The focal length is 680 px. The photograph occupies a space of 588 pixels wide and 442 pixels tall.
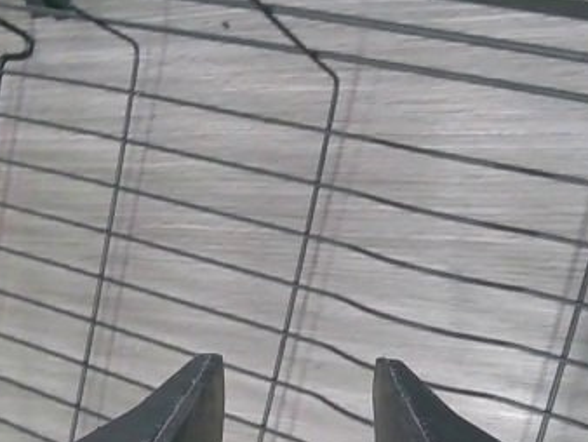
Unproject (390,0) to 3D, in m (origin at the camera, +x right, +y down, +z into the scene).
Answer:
(0.049, -0.110, 0.351)

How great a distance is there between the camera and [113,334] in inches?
16.18

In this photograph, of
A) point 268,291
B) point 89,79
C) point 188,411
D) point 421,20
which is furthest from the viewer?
point 89,79

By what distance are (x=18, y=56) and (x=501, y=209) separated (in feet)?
1.01

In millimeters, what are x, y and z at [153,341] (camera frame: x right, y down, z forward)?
(-83, 72, 400)

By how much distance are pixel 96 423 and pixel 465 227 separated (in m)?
0.25

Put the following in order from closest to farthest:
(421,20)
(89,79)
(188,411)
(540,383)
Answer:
(188,411) < (540,383) < (421,20) < (89,79)

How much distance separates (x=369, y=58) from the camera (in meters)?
0.35

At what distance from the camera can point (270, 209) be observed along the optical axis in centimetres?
37.3

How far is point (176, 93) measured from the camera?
0.40 metres

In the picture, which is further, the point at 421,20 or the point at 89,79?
the point at 89,79

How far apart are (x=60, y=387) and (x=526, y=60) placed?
13.01 inches

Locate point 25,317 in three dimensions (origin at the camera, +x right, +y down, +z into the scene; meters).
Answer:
(-0.173, 0.062, 0.437)

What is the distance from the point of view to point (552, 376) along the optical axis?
31.7 centimetres

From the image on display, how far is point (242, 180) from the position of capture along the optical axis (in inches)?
14.96

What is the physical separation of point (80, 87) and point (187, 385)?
34.2 centimetres

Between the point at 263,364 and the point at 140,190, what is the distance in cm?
12.5

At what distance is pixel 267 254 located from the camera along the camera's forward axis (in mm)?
374

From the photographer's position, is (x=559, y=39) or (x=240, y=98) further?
(x=240, y=98)

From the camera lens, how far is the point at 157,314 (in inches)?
15.72

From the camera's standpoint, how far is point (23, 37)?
433mm

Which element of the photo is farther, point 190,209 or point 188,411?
point 190,209

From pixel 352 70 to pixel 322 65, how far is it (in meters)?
0.02
